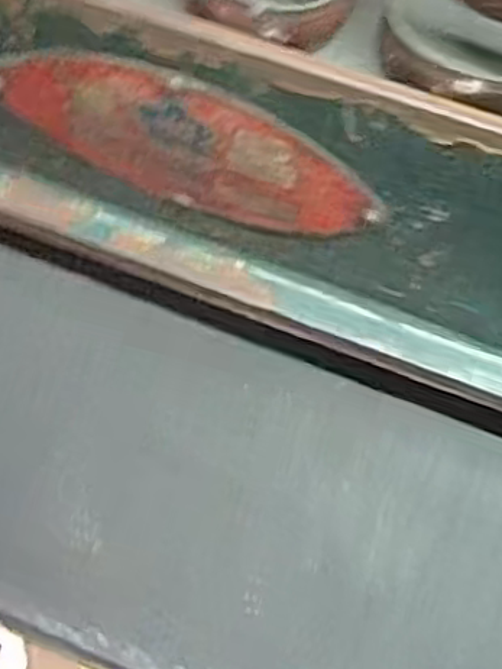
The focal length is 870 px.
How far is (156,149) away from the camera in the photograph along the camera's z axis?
20.01 inches

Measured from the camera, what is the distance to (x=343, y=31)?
0.410m

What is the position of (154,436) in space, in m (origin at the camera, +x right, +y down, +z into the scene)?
(-0.073, 0.075, 0.654)

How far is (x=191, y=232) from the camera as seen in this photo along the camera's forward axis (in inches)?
22.93

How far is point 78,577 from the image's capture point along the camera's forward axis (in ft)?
2.018

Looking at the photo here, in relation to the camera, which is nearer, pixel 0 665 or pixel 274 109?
pixel 274 109

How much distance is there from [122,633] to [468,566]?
24.2 cm

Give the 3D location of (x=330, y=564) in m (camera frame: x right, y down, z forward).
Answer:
(0.055, 0.158, 0.625)

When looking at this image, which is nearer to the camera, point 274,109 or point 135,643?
point 274,109

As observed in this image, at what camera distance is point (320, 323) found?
0.595 meters

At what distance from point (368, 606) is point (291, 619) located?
53 mm

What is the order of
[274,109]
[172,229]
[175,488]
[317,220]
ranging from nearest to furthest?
1. [274,109]
2. [317,220]
3. [172,229]
4. [175,488]

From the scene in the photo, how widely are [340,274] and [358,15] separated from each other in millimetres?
206

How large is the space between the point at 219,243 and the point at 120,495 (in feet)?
0.649

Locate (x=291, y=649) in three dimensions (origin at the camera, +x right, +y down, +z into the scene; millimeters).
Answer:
(26, 208, 601)

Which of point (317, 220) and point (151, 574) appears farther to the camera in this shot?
point (151, 574)

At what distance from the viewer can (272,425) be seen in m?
0.660

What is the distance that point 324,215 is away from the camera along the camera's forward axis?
1.635ft

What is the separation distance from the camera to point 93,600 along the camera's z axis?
61.1 centimetres

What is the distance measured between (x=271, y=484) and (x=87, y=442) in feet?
0.452

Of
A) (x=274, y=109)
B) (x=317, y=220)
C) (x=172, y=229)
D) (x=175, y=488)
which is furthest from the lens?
(x=175, y=488)

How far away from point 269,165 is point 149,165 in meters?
0.090

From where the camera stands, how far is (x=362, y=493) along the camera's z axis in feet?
2.111
